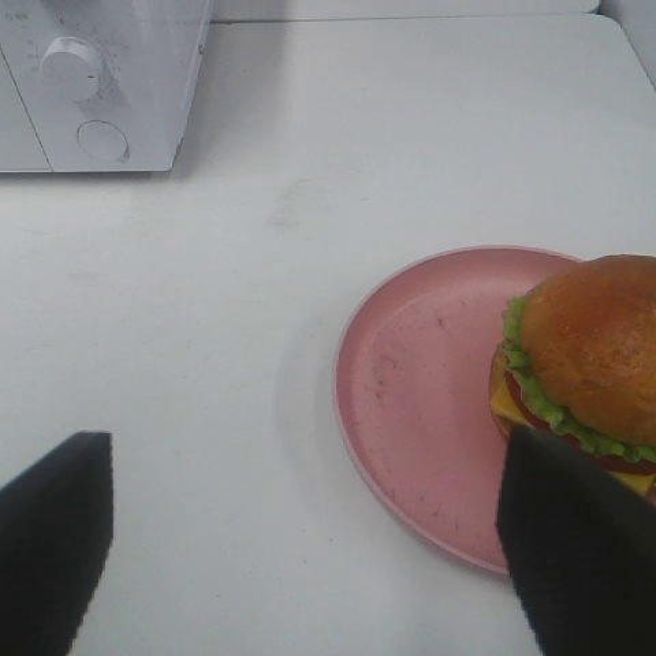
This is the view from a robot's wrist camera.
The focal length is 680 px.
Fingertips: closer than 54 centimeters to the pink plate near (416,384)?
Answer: Yes
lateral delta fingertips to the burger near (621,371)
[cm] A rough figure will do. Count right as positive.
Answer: 15
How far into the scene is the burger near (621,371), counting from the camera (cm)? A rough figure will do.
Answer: 31
